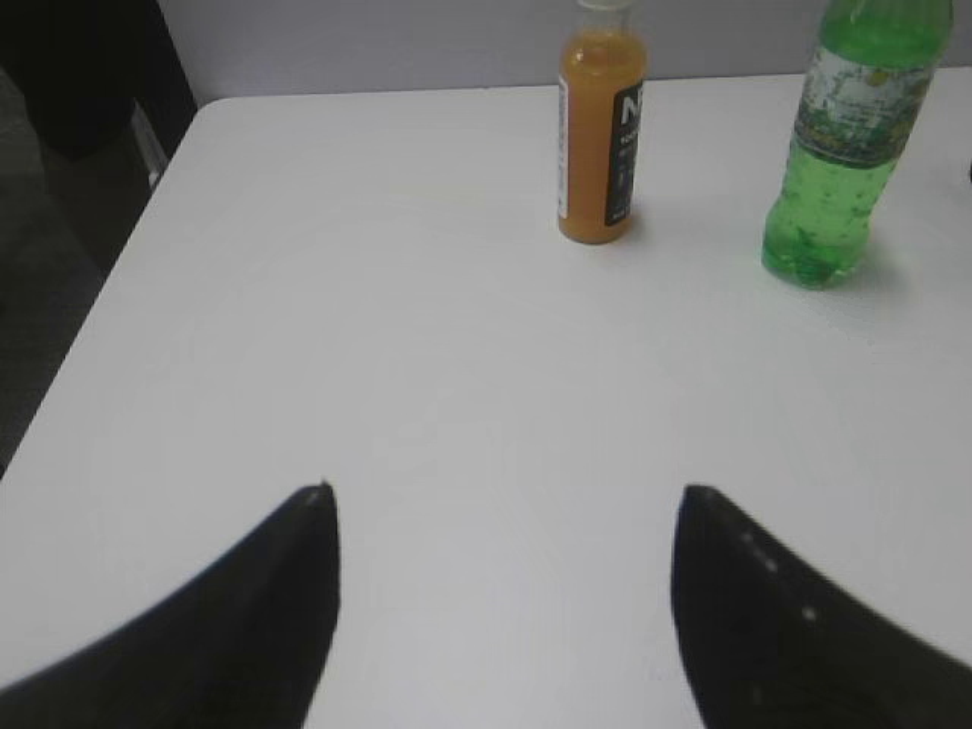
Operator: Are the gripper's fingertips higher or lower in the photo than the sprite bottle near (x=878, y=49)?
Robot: Lower
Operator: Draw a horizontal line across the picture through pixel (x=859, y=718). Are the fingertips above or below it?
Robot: Above
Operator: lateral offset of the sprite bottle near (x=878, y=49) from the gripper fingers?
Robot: 6.9 inches to the right
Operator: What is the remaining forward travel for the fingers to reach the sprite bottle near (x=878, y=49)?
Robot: About 10.6 inches
